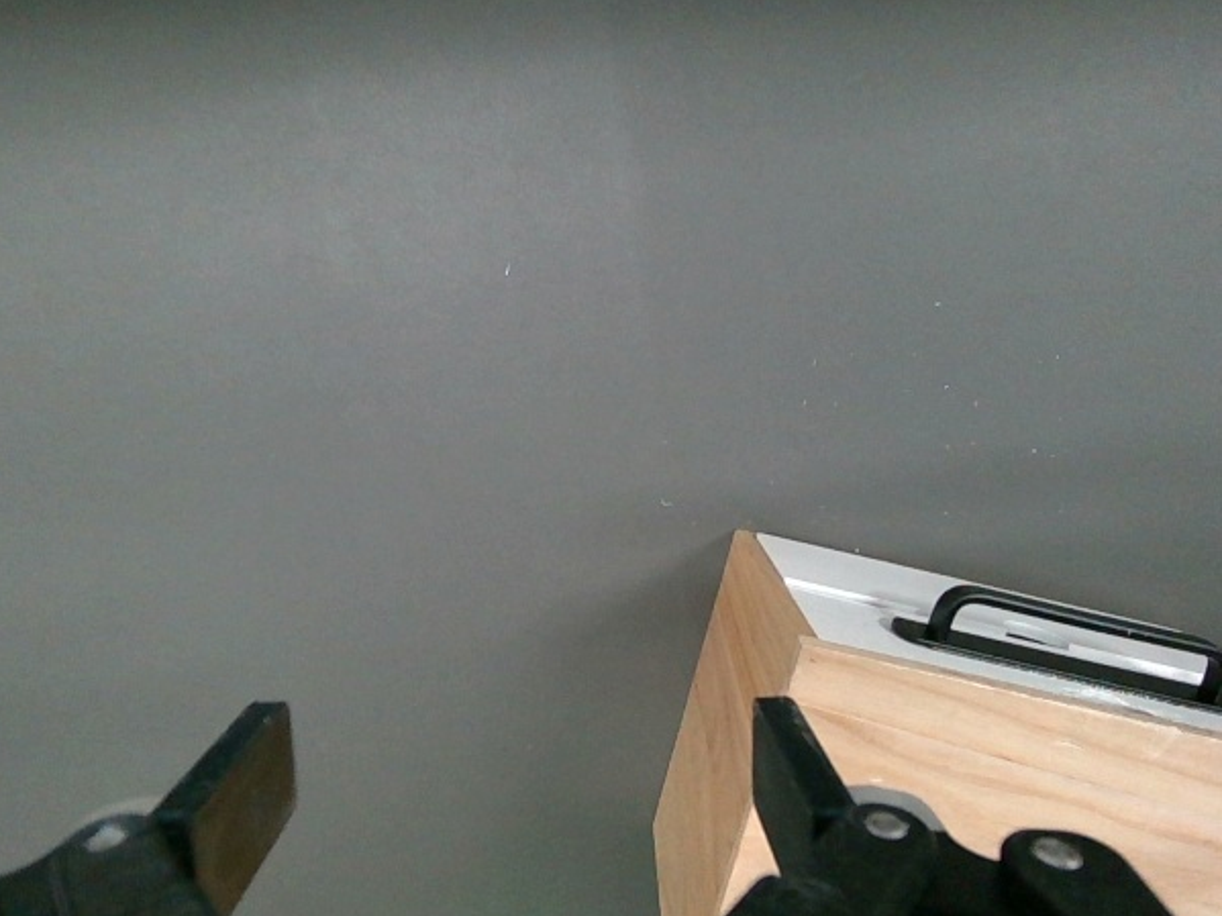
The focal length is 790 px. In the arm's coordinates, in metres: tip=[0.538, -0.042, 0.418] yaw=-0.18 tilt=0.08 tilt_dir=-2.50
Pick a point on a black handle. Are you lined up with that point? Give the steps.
Black handle: at (961, 596)
Where the gripper would land: (592, 453)
Error right in the image ≈ 0.208 m
Error up in the image ≈ -0.060 m
Image right, in the arm's axes = (cos(yaw), sin(yaw)) = (cos(-0.18), sin(-0.18)) = (0.984, -0.179)
Image up, in the arm's axes = (-sin(yaw), cos(yaw)) = (0.179, 0.984)
Move = error right * image right + error up * image up = 0.208 * (0.984, -0.179) + (-0.060) * (0.179, 0.984) = (0.194, -0.096) m
Target = tip + move = (0.538, -0.042) + (0.194, -0.096) = (0.732, -0.138) m
Distance to move = sqrt(0.194^2 + (-0.096)^2) = 0.216 m
Lined up (within 0.02 m)? 0.216 >= 0.02, so no
